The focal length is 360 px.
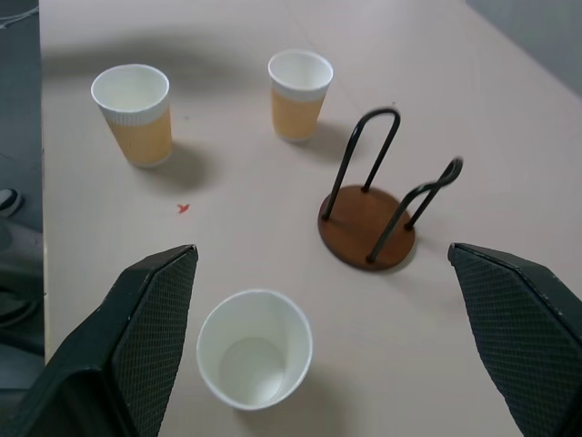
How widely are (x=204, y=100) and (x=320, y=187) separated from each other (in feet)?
0.638

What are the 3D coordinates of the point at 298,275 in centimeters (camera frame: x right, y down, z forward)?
(1.1, 5.4, 34.3)

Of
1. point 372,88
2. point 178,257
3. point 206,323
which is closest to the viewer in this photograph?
point 178,257

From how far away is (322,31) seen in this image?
594mm

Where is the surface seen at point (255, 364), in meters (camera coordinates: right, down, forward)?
(-0.025, 0.118, 0.289)

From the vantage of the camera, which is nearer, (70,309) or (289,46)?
(70,309)

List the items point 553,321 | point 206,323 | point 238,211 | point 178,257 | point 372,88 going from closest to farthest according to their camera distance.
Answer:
1. point 553,321
2. point 178,257
3. point 206,323
4. point 238,211
5. point 372,88

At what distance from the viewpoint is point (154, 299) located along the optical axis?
0.072m

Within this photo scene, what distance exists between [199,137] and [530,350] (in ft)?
1.331

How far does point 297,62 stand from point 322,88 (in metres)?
0.059

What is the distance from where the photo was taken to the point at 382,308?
0.334m

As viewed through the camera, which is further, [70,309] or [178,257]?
[70,309]

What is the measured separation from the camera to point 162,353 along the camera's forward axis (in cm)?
7.5

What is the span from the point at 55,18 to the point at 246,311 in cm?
56.4

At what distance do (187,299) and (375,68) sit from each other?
547mm

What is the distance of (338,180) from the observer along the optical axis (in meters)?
0.350

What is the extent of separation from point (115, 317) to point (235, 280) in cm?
27.1

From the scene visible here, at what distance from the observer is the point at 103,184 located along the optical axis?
37.8 centimetres

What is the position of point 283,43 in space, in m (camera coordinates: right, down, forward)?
(-0.006, -0.275, 0.559)

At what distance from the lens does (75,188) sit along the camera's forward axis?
14.60 inches

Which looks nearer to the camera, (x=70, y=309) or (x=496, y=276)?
(x=496, y=276)

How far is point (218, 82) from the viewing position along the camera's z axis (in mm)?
485

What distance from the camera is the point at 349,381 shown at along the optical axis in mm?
291
